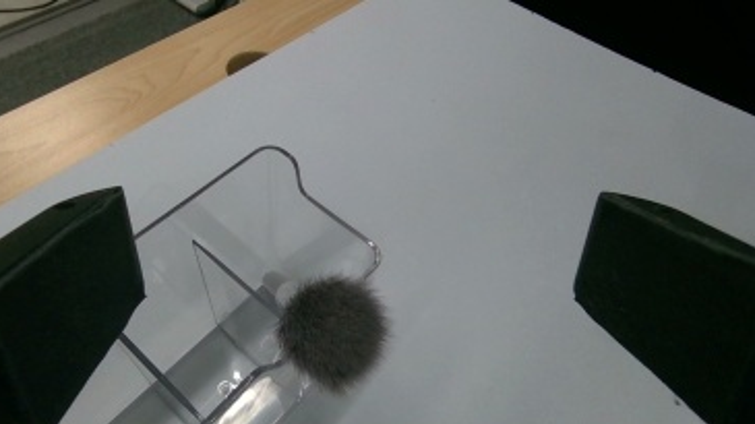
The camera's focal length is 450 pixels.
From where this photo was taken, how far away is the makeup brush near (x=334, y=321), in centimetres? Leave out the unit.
10.3

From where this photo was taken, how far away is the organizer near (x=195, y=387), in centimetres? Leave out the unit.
21.5

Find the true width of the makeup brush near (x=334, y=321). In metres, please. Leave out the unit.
0.026

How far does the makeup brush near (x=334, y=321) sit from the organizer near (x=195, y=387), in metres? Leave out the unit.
0.140

